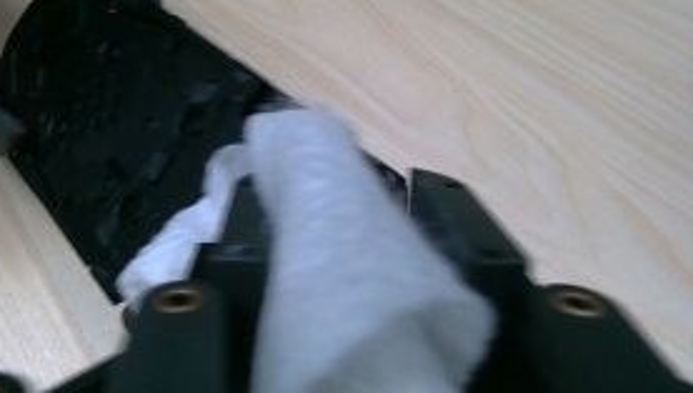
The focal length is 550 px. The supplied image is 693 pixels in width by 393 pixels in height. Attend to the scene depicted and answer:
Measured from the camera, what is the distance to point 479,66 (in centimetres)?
21.0

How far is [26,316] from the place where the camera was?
151 mm

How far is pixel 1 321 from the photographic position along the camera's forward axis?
150 millimetres

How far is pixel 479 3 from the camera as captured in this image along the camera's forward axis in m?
0.23

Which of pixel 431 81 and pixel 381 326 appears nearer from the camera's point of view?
pixel 381 326

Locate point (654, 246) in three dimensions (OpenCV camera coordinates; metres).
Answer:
(0.089, 0.014, 0.167)

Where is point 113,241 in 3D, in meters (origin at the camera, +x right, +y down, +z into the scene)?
(-0.062, 0.012, 0.139)

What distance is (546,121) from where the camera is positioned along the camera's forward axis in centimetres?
19.5

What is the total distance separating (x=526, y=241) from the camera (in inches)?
6.60

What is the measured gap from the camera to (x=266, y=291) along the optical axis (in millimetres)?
75

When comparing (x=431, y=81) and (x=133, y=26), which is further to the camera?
(x=431, y=81)

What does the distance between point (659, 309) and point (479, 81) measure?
0.311 feet

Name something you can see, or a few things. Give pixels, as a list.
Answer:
- white wipe [351, 296]

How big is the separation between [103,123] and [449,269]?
115 mm

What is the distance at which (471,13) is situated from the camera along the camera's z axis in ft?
0.75

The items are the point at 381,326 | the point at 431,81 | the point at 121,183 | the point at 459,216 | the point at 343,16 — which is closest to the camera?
the point at 381,326

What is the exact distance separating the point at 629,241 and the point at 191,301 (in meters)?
0.14

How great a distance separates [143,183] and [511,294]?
0.10 metres
